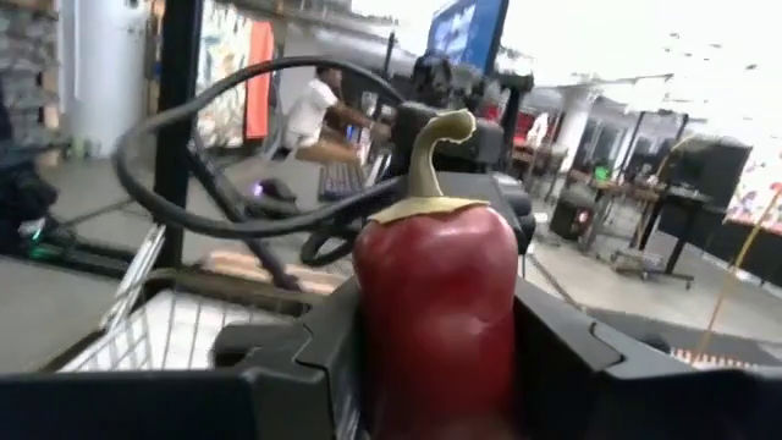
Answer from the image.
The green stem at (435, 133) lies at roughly 9.8 cm from the camera.
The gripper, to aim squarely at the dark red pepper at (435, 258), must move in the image up.
